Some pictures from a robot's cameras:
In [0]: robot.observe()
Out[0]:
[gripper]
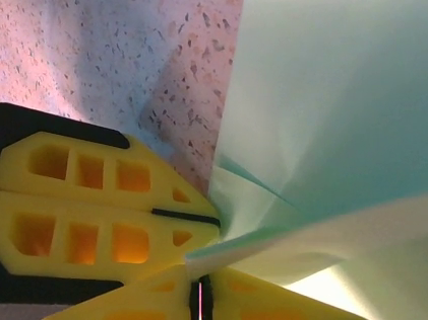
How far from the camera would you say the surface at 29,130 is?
Roughly 4 inches
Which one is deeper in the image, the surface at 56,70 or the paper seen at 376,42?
The surface at 56,70
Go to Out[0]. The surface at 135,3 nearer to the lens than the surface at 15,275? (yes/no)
No
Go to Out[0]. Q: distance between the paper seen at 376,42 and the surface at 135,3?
Roughly 3 inches
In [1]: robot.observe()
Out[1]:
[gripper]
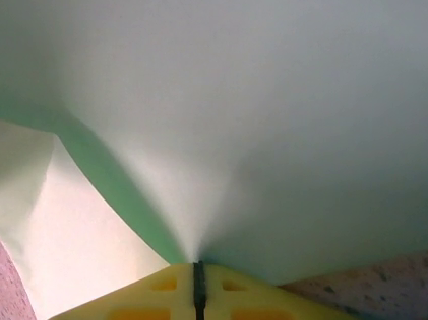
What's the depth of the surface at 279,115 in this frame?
Roughly 3 inches
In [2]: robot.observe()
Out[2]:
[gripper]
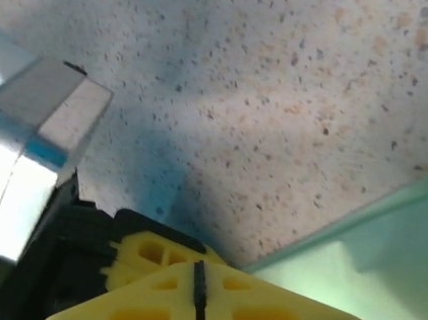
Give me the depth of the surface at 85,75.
Roughly 4 inches
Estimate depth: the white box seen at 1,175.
Roughly 3 inches
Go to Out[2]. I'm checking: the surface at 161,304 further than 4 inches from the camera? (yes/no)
No
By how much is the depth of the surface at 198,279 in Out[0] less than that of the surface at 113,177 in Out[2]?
6 inches
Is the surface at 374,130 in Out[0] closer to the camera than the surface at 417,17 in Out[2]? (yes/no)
Yes
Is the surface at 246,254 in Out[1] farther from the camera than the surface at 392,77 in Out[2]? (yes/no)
No
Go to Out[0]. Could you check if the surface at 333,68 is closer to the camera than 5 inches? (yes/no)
Yes
